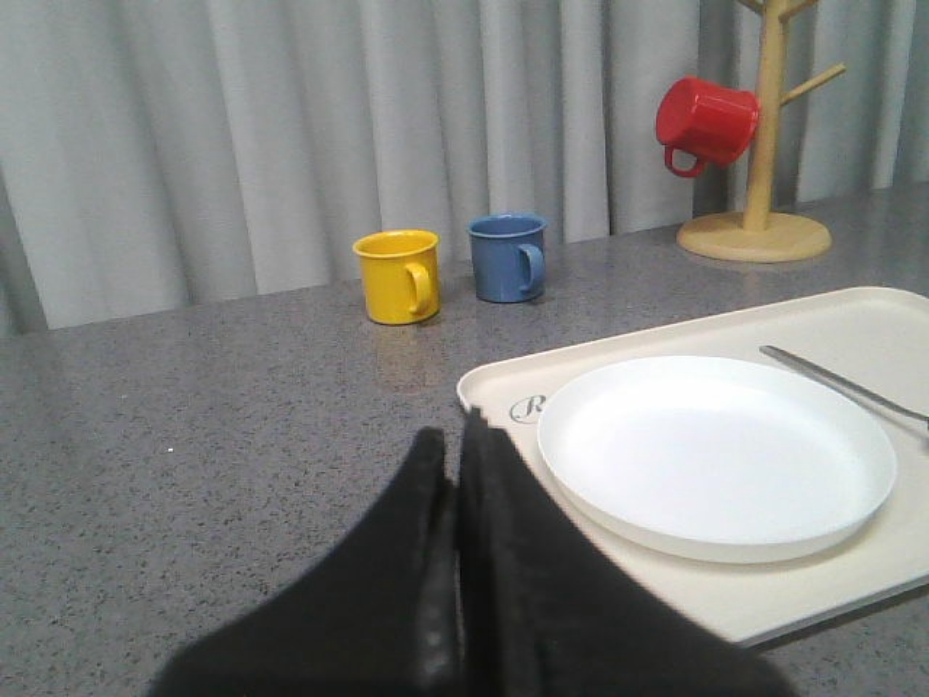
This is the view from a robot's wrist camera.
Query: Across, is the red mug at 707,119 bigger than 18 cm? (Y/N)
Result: N
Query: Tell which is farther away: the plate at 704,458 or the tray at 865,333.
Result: I think the tray.
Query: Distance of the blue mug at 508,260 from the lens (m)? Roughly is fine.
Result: 0.64 m, roughly.
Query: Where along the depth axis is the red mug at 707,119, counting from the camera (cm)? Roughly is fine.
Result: Its depth is about 67 cm.
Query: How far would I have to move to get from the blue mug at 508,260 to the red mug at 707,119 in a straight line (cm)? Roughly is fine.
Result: Best guess: 23 cm.
